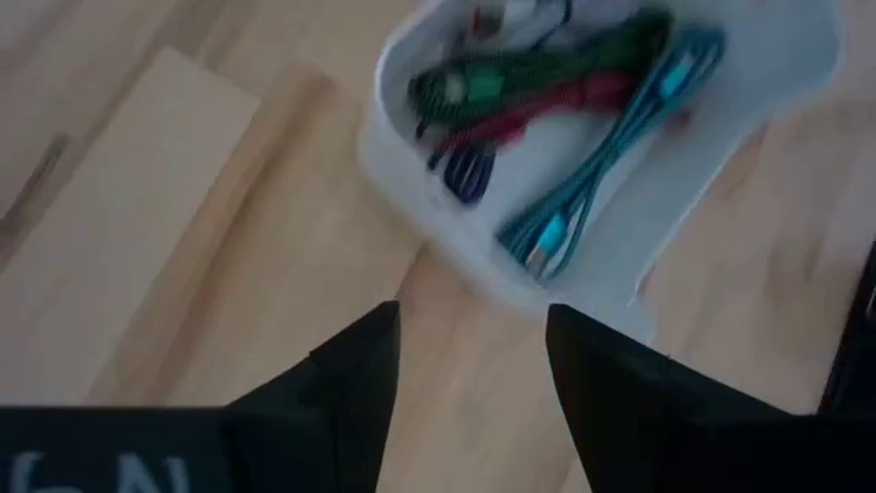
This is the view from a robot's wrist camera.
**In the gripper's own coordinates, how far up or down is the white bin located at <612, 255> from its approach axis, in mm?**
It's 30 mm down.

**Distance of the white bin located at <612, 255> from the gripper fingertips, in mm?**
159 mm, roughly.

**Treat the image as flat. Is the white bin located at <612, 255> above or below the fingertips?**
The white bin located at <612, 255> appears above the fingertips in the image.

